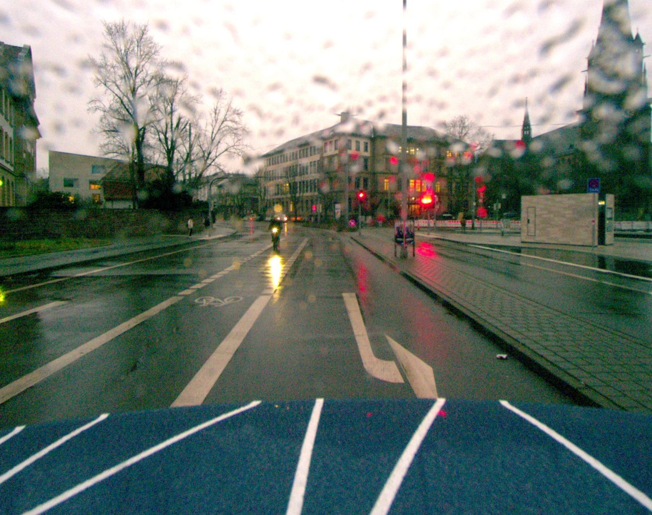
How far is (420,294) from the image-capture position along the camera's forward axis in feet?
24.8

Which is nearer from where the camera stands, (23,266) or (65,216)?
(23,266)

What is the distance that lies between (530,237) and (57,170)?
8779cm

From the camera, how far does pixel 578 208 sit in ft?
62.2

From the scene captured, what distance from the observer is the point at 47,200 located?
24127mm

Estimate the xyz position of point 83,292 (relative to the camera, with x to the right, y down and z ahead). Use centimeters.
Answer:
(-593, 82, 885)

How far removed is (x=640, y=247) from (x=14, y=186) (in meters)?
55.2

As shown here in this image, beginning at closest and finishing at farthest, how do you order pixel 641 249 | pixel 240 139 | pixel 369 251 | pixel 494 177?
pixel 369 251
pixel 641 249
pixel 240 139
pixel 494 177

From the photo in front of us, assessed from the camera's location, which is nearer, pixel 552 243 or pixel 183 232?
pixel 552 243

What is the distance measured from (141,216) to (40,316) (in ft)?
84.8

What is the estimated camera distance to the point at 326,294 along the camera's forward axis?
26.1 ft

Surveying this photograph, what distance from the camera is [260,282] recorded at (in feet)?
31.4

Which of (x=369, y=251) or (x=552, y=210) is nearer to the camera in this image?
(x=369, y=251)

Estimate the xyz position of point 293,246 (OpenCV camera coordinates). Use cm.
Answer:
(-184, -66, 2020)

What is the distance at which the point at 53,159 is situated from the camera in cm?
7260

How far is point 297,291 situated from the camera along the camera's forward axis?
8.37m

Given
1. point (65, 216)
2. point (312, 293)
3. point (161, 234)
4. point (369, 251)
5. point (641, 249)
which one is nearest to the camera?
point (312, 293)

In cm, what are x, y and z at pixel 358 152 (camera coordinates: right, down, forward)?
(722, -2350, 7781)

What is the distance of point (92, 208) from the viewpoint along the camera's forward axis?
1067 inches

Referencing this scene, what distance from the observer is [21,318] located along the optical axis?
644 cm

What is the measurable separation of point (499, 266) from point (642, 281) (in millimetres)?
3474

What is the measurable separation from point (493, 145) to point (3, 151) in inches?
2632

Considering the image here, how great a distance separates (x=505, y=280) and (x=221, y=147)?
107ft
